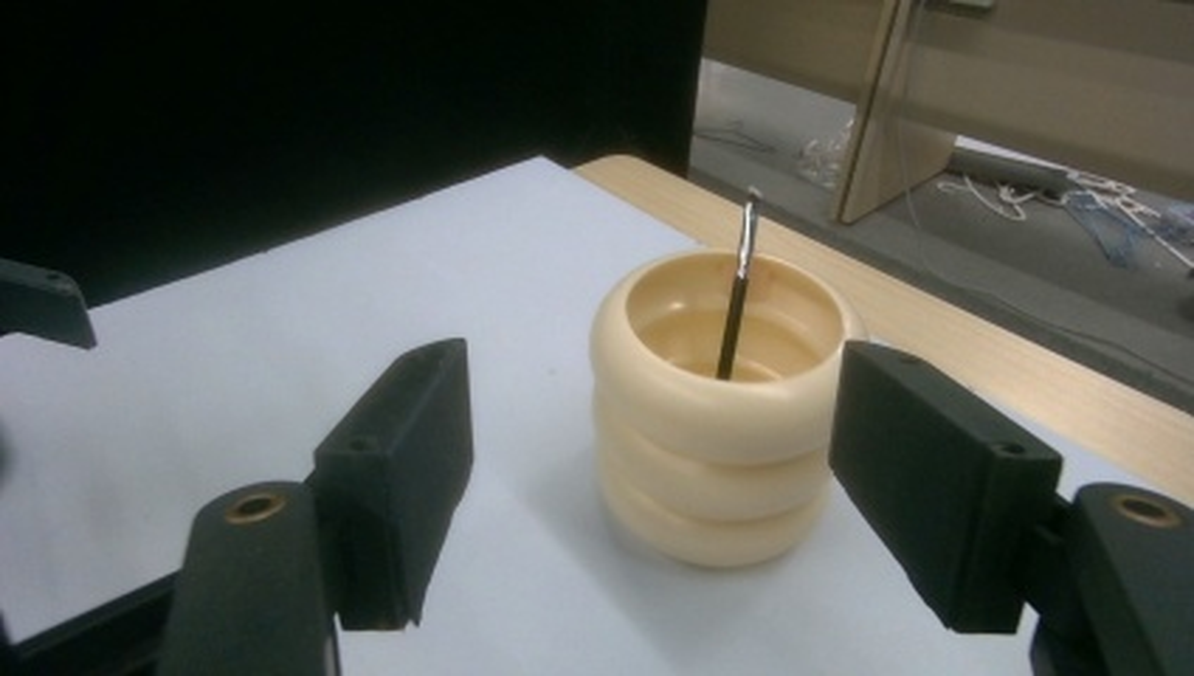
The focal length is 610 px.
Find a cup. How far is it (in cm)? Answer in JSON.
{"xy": [719, 423], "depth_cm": 19.4}
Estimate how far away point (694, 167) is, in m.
2.12
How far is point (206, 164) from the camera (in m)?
0.78
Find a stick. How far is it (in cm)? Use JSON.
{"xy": [733, 297], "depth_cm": 25.0}
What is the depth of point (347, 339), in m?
0.37
